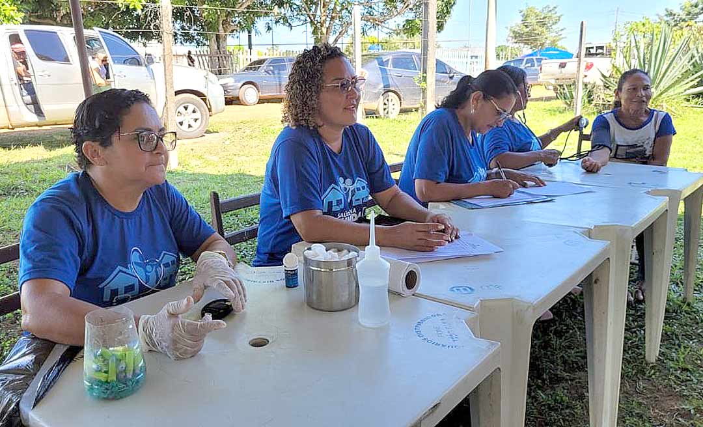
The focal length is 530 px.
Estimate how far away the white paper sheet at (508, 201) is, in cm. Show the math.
Edges: (457, 205), (545, 196)
Actual span ≈ 37.8 cm
Span in the image = √((545 − 457)² + (205 − 196)²) = 88 px
Distance from the camera = focal length × actual span ÷ span in the image = 530 × 37.8 ÷ 88 = 227.7 cm
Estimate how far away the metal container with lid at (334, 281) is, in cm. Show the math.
Edges: (332, 242), (332, 311)
Actual span ≈ 15.8 cm
Span in the image = 311 − 242 = 69 px
Distance from the camera = focal length × actual span ÷ span in the image = 530 × 15.8 ÷ 69 = 121.4 cm
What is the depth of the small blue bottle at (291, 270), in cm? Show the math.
Edges: (290, 252), (290, 288)
Actual span ≈ 9.3 cm
Span in the image = 288 − 252 = 36 px
Distance from the camera = focal length × actual span ÷ span in the image = 530 × 9.3 ÷ 36 = 136.9 cm
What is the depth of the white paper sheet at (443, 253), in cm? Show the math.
Edges: (382, 255), (490, 242)
Actual span ≈ 32.7 cm
Span in the image = √((490 − 382)² + (255 − 242)²) = 109 px
Distance from the camera = focal length × actual span ÷ span in the image = 530 × 32.7 ÷ 109 = 159.0 cm
